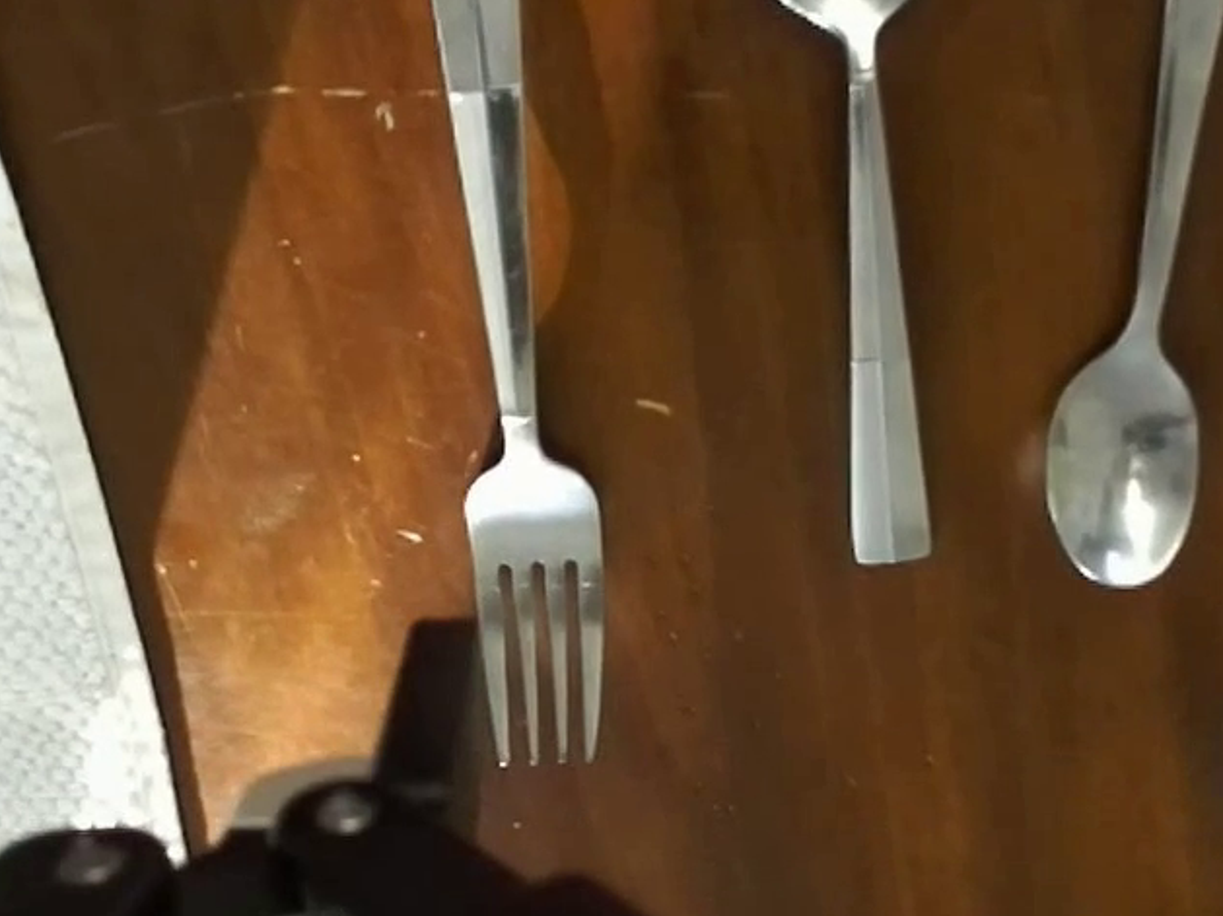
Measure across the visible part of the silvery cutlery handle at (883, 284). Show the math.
Actual size ~ 9.7 cm
Edge pixels: (878, 79), (892, 560)
Apparent size = sqrt((892 - 878)**2 + (560 - 79)**2) = 481 px
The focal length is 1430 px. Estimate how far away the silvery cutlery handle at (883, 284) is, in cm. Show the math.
Depth = focal length * actual size / apparent size = 1430 * 9.7 / 481 = 28.8 cm
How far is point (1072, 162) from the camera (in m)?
0.269
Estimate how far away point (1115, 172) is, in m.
0.269
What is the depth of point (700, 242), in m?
0.276
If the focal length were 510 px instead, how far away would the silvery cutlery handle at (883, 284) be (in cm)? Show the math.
Depth = focal length * actual size / apparent size = 510 * 9.7 / 481 = 10.3 cm
